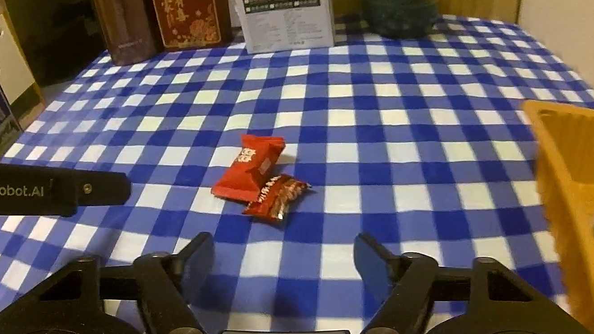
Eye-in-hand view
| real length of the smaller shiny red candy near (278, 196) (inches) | 1.7 |
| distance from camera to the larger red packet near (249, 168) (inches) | 10.3 |
